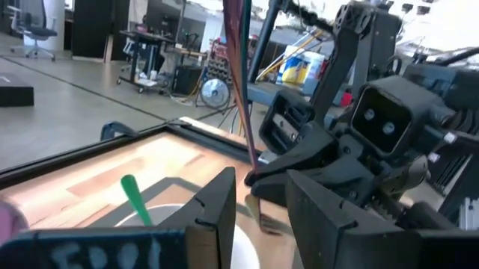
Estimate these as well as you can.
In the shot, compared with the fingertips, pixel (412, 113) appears higher.
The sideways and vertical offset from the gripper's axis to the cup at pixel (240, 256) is 0.5 inches left and 6.2 inches down.
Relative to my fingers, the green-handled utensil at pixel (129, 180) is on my left.
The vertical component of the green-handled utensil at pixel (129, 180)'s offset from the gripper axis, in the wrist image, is 3.2 inches down.
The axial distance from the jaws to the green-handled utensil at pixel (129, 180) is 5.4 inches.
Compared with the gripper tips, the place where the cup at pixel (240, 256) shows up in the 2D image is lower.
